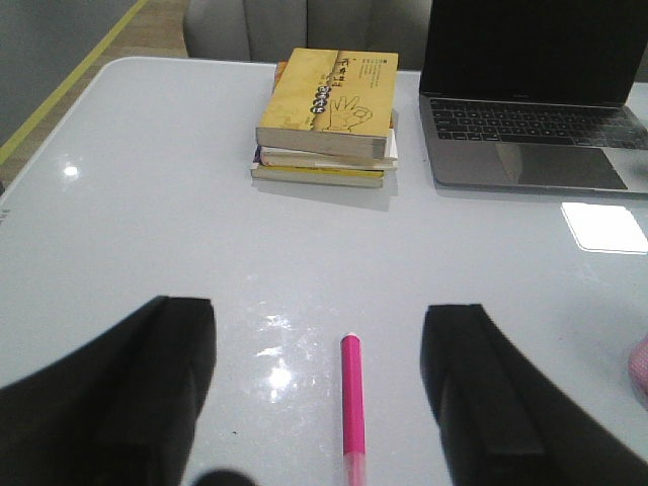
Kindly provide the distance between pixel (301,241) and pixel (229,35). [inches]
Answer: Approximately 24.2 in
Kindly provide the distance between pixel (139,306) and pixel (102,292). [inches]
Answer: Approximately 1.6 in
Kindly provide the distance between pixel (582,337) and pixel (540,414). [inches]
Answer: Approximately 16.1 in
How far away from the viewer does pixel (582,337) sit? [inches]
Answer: Approximately 17.0 in
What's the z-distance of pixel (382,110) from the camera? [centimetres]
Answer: Approximately 57.0 cm
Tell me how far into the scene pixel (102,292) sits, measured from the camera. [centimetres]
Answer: Approximately 44.8 cm
